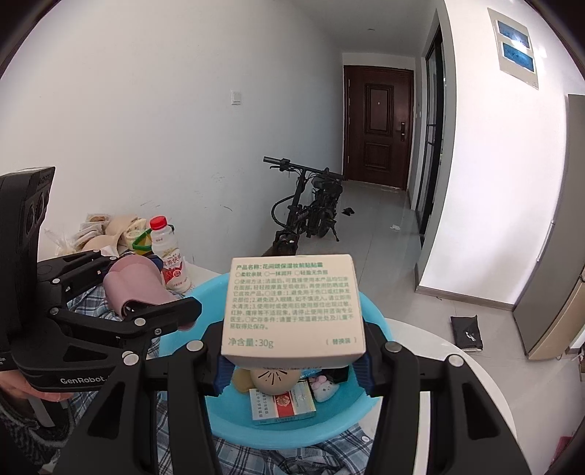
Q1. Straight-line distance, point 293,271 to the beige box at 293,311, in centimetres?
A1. 1.7

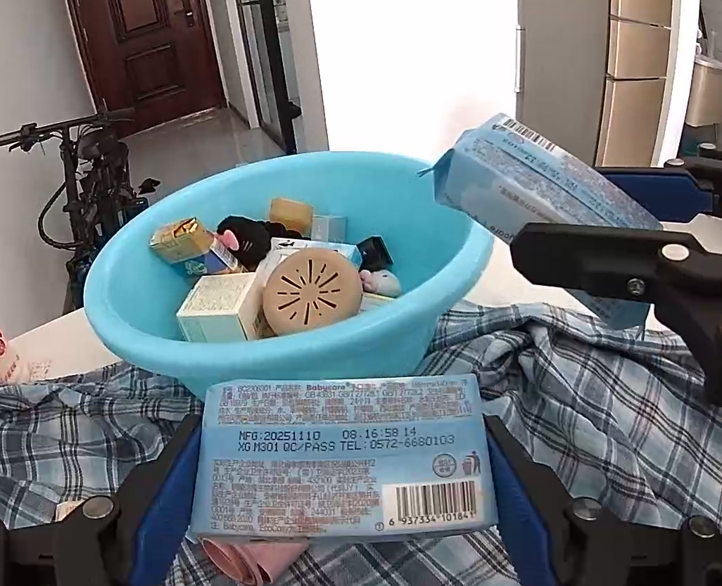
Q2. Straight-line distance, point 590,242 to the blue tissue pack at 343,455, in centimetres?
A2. 7.5

